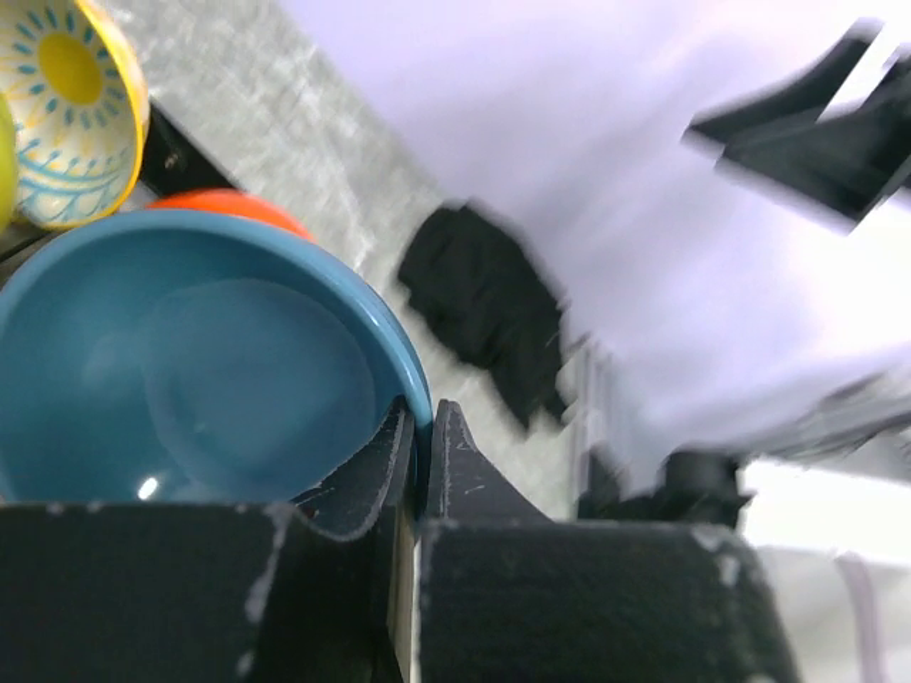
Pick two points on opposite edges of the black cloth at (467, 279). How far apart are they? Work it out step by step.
Physical size: about 22.2 cm
Endpoints: (419, 229), (557, 373)
Apparent size = sqrt((557 - 419)^2 + (373 - 229)^2) = 199 px
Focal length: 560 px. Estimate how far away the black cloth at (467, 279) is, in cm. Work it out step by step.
Depth = focal length * physical size / apparent size = 560 * 22.2 / 199 = 62.5 cm
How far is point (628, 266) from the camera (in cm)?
70.7
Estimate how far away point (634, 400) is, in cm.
81.8
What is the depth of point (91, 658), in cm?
2.9
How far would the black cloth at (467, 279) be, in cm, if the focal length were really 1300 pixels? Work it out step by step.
Depth = focal length * physical size / apparent size = 1300 * 22.2 / 199 = 145.0 cm
